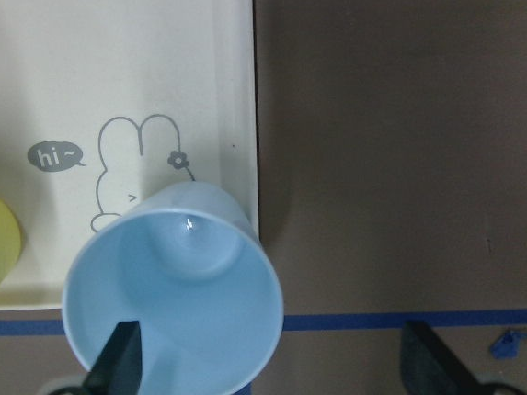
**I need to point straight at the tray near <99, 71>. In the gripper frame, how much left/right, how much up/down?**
8.4 centimeters to the left / 10.3 centimeters up

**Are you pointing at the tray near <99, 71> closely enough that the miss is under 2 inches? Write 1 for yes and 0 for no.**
0

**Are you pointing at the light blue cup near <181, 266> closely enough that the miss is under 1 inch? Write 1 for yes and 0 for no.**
0

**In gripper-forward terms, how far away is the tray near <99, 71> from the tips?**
approximately 6.2 centimeters

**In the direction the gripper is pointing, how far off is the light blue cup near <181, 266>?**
approximately 7.1 centimeters

